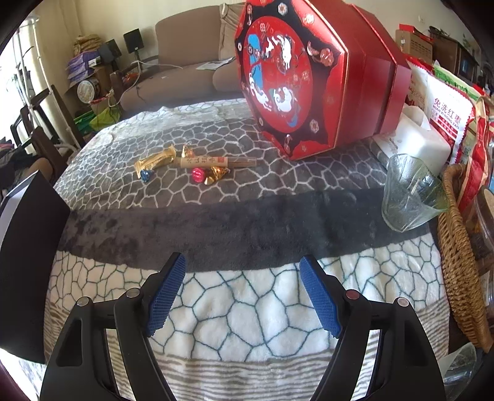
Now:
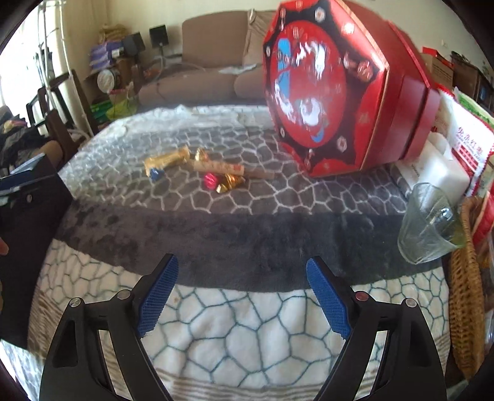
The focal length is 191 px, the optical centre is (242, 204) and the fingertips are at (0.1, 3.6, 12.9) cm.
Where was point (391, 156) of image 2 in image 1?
[365, 132]
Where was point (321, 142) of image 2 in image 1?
[296, 126]
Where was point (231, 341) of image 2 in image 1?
[232, 318]
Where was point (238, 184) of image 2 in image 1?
[224, 174]
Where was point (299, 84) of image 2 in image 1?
[270, 74]
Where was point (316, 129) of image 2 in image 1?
[290, 114]
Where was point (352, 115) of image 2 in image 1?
[320, 98]
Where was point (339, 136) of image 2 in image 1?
[311, 119]
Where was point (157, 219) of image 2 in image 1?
[152, 216]
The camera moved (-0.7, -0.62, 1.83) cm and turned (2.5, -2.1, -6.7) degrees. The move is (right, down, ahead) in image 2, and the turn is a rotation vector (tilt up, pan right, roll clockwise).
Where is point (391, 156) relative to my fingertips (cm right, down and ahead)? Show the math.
Same point in image 1: (365, 132)
Lens distortion: too large to triangulate
Estimated depth ≈ 16.7 cm
Right of the camera ≈ 17.4 cm
Down from the camera ≈ -5.7 cm
From the fingertips = (right, down, depth) - fingertips = (17.4, -5.7, 16.7) - (0.1, 3.6, 12.9) = (17.3, -9.3, 3.8) cm
Between the fingers? no
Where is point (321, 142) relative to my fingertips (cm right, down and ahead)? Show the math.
Same point in image 1: (296, 126)
Lens distortion: too large to triangulate
Estimated depth ≈ 20.8 cm
Right of the camera ≈ 9.6 cm
Down from the camera ≈ -7.6 cm
From the fingertips = (right, down, depth) - fingertips = (9.6, -7.6, 20.8) - (0.1, 3.6, 12.9) = (9.5, -11.2, 7.9) cm
Between the fingers? no
